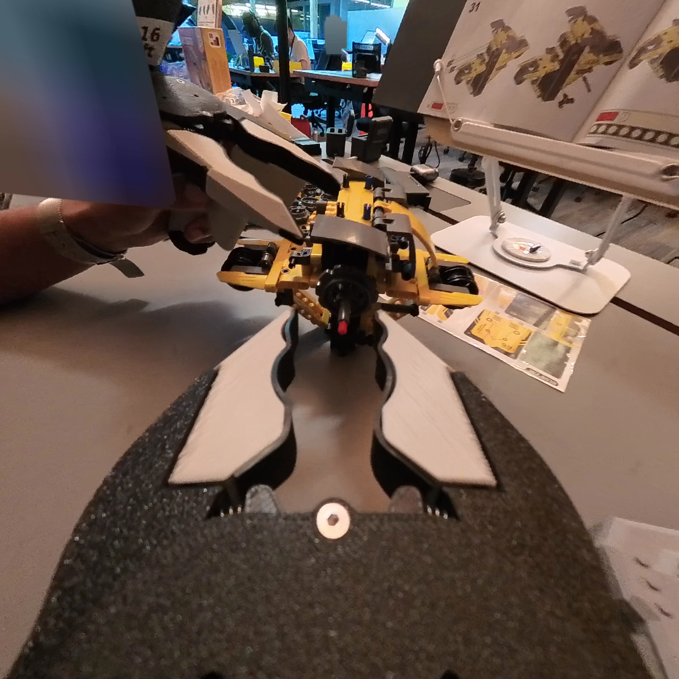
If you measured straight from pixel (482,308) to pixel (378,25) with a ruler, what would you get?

The 3D distance between pixel (482,308) and pixel (378,25) comes to 6885mm.

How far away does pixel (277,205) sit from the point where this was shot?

Along the camera's viewing axis, pixel (277,205) is 174mm out.

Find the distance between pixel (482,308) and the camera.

From the lens, pixel (482,308) is about 313mm away.

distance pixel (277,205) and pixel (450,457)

Straight-line distance, pixel (277,205) to pixel (450,457): 166mm.

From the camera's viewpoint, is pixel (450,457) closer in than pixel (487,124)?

Yes

